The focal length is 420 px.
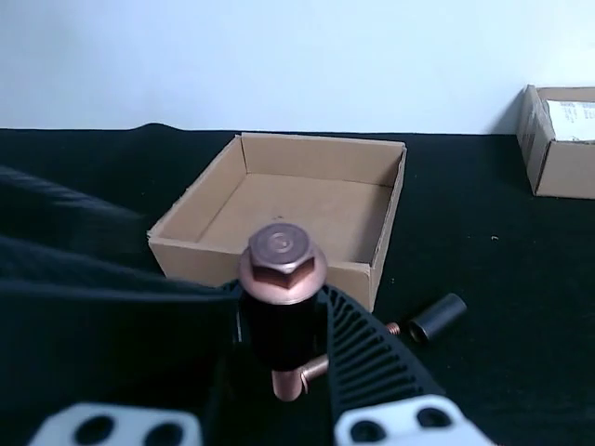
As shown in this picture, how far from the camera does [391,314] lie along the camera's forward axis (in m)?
0.27

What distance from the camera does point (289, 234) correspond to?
109 millimetres

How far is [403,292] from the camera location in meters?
0.28

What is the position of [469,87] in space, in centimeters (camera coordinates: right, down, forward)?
(16.3, -12.0, 39.3)

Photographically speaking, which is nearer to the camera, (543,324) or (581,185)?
(543,324)

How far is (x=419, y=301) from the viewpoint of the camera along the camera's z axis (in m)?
0.27

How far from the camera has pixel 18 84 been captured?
0.49m

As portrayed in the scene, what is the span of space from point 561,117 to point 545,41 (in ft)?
0.23

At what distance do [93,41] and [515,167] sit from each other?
0.43 meters

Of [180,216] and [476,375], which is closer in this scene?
[476,375]

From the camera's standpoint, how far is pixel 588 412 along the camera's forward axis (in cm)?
20.7

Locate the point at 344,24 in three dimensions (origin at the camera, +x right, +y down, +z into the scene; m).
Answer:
(0.047, -0.174, 0.382)

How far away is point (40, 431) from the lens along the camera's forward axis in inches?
2.76

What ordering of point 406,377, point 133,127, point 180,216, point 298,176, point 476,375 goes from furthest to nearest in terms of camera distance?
point 133,127 > point 298,176 > point 180,216 > point 476,375 > point 406,377

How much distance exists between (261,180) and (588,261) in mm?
264

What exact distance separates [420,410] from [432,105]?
0.38m

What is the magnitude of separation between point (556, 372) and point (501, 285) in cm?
6.3

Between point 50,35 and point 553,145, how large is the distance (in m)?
0.48

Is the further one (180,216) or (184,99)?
(184,99)

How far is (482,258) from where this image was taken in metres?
0.30

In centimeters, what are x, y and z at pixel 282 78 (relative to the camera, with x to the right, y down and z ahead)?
(-1.1, -13.9, 42.5)

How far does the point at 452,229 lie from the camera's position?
12.72 inches

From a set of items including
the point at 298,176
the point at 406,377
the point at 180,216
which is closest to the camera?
the point at 406,377
